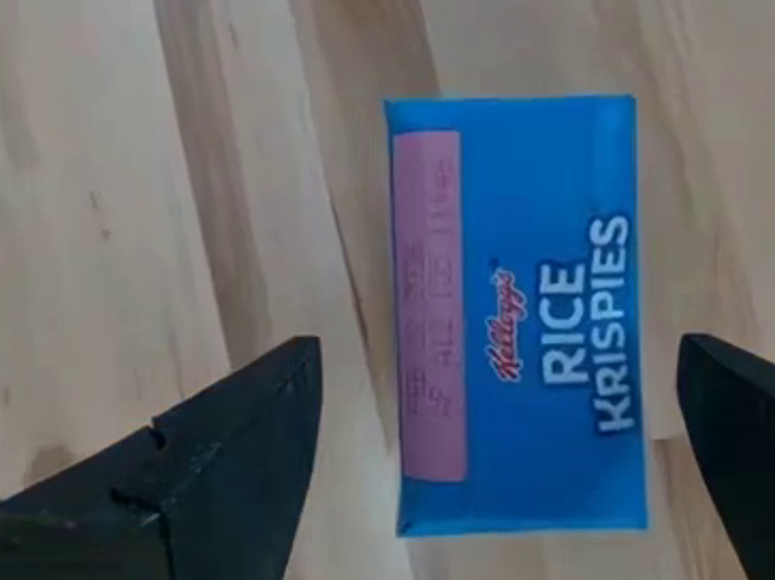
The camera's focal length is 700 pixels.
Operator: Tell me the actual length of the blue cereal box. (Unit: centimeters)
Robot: 6.7 cm
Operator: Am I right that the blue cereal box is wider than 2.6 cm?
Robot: yes
